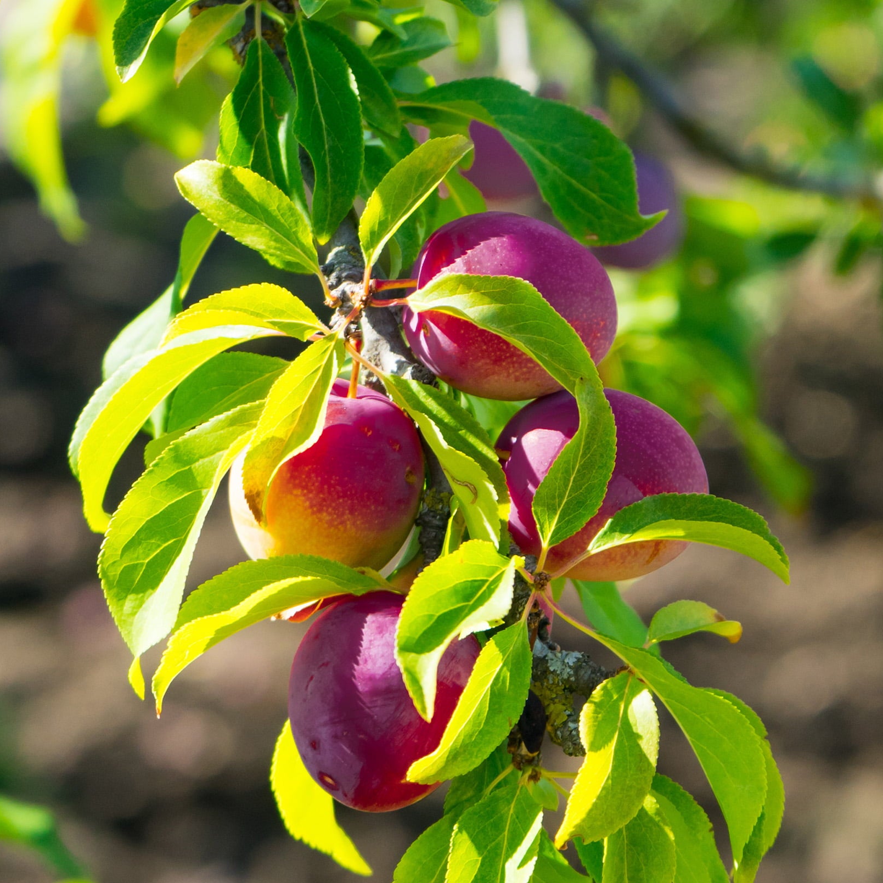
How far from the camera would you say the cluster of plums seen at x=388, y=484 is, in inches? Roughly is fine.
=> 15
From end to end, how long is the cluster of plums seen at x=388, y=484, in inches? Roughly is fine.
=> 5
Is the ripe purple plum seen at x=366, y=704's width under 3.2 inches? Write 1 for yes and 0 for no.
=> 1
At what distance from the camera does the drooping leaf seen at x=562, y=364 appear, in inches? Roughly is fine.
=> 13
